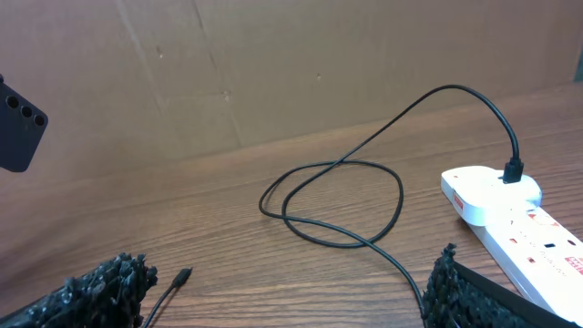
In the left-right direction, the white elongated power strip at (535, 250) is displaced from the claw by 208 millimetres to the right.
Looking down the gripper's axis, the fingertips are behind the white elongated power strip at (535, 250) by 125 millimetres.
